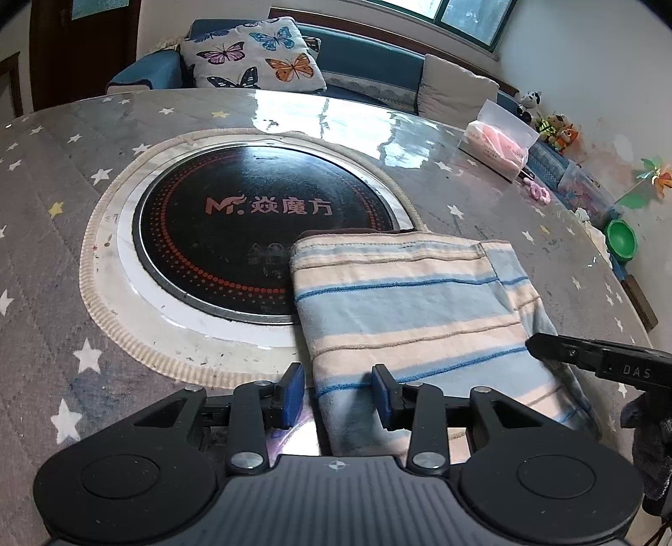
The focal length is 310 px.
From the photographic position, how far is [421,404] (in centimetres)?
9.0

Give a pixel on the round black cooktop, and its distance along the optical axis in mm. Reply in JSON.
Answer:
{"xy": [252, 210], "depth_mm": 252}

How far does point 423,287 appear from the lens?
20.2 cm

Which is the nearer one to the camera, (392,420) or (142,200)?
(392,420)

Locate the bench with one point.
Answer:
(51, 252)

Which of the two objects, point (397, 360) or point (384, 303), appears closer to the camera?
point (397, 360)

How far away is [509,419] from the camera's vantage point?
0.079 m

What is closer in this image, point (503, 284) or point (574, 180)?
point (503, 284)

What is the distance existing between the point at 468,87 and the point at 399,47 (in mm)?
496

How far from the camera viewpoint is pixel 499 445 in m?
0.061

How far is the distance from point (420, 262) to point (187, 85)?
1.485m

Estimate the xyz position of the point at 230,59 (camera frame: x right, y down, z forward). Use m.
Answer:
(-0.479, -1.045, 1.021)

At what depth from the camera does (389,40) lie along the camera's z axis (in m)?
1.587

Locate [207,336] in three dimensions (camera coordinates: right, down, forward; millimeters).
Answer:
(-77, 23, 172)

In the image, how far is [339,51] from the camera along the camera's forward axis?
4.431ft

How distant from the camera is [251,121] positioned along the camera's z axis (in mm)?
354

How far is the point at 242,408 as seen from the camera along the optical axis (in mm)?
86

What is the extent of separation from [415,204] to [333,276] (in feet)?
0.556

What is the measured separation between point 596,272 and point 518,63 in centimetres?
265.7

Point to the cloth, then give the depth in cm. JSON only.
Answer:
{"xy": [403, 303], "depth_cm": 19.1}
